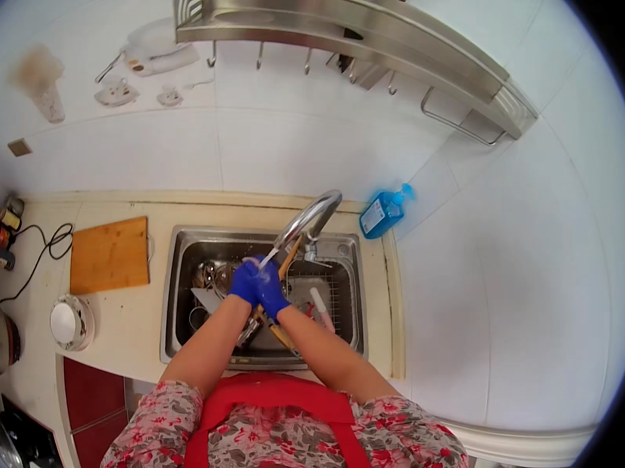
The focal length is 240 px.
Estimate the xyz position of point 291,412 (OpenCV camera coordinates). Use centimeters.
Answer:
(-1.8, 21.9, 23.5)

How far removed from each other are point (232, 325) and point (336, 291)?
1.586 feet

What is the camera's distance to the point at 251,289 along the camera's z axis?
46.4cm

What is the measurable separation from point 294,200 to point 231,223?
8.56 inches

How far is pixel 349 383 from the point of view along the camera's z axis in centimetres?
33.4

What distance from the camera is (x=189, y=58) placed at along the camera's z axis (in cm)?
29.7

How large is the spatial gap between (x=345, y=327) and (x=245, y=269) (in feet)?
1.413

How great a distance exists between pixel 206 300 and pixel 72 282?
1.635 feet

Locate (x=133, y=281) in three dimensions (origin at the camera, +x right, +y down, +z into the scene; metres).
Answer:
(-0.525, 0.142, 0.558)

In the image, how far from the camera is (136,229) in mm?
618

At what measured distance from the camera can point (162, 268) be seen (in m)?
0.612

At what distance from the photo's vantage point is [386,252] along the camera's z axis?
2.672 feet

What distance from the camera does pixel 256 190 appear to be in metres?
0.738

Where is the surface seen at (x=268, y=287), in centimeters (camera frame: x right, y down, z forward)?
(-8.8, 10.8, 47.3)

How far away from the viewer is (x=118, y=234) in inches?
23.05

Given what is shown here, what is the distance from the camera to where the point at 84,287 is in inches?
19.31

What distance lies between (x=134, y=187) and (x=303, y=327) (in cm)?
69.4

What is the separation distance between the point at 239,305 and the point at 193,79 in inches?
17.80
